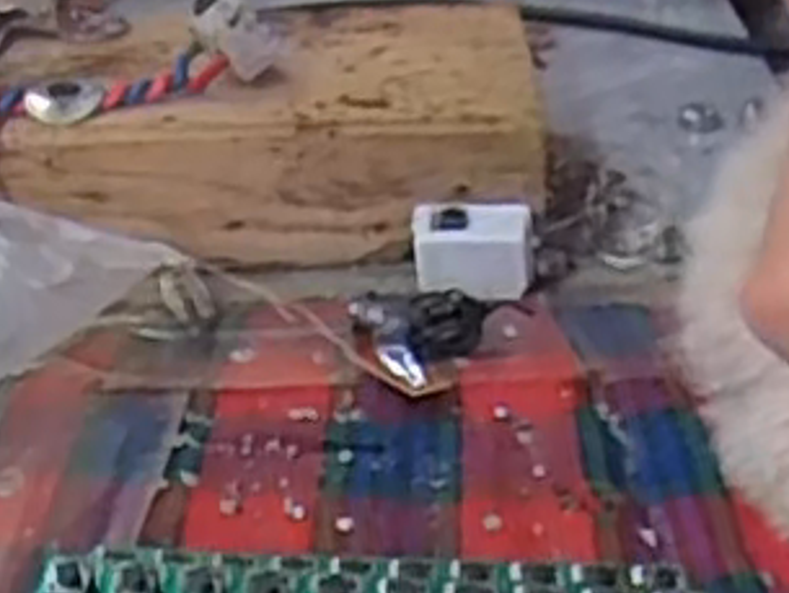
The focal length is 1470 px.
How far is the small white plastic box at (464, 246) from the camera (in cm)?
33.9
